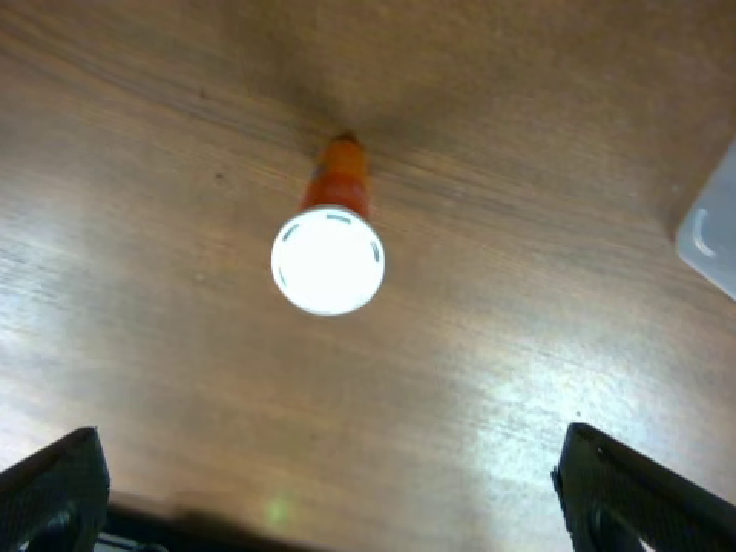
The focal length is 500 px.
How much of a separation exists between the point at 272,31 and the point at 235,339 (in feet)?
0.607

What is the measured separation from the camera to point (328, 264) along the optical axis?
150 mm

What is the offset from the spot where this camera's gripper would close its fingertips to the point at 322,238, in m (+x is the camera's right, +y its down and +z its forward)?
(-0.007, -0.045, 0.052)

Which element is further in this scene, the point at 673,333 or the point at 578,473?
the point at 673,333

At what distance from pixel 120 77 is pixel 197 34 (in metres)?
0.048

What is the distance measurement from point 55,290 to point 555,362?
325mm

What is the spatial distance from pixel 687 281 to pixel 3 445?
0.488m

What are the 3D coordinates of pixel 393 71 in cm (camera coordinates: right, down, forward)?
(1.3, -10.4, 25.4)

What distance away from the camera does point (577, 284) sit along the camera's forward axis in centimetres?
30.6

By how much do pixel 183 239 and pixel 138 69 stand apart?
9.5 cm

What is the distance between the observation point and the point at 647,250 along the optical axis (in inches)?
11.68

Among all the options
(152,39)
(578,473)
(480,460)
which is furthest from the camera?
(480,460)

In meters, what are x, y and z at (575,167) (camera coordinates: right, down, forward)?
(0.112, -0.059, 0.276)

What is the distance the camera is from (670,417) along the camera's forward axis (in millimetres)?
349

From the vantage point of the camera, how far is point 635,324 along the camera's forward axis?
31.7 centimetres

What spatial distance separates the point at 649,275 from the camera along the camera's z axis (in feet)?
0.996

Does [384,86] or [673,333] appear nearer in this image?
[384,86]

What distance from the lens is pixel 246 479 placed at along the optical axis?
0.375 m

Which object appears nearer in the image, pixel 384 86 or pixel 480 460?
pixel 384 86

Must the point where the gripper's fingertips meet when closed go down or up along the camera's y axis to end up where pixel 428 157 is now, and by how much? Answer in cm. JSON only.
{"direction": "up", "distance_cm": 9.8}

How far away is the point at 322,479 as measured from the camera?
0.374m

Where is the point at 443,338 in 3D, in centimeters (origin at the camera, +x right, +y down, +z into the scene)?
(4.8, 4.0, 32.1)

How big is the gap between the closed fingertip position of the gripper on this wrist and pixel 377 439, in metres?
0.275

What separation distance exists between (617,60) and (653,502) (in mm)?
245

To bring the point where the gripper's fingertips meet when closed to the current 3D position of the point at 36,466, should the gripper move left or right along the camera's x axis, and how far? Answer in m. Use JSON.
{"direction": "left", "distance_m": 0.044}

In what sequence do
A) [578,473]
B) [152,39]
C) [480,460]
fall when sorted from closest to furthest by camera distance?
1. [578,473]
2. [152,39]
3. [480,460]

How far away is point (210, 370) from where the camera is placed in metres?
0.332
